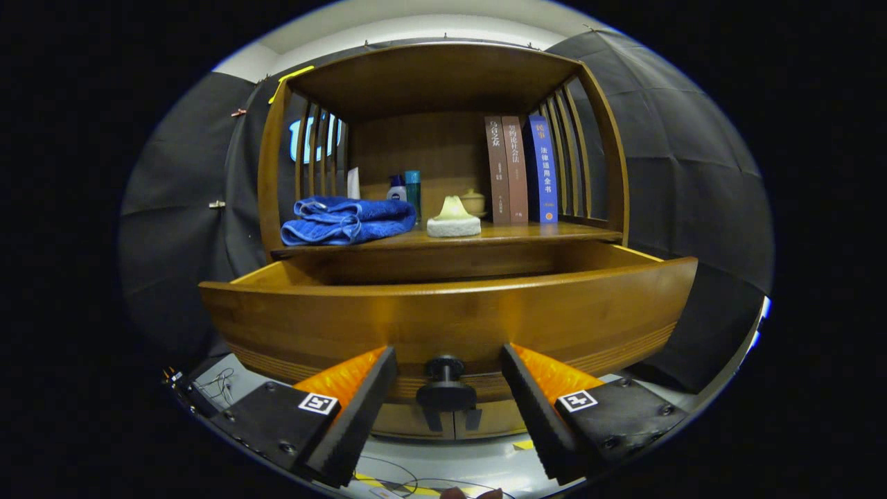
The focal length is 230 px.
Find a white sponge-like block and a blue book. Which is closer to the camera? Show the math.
White sponge-like block: pixel (457, 227), depth ≈ 28.6 cm
Blue book: pixel (537, 137), depth ≈ 36.9 cm
Comparison: 28.6 < 36.9
Closer: white sponge-like block
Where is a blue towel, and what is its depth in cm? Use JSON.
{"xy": [343, 220], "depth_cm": 26.5}
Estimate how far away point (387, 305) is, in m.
0.13
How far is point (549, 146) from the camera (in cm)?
37.1
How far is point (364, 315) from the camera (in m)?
0.13
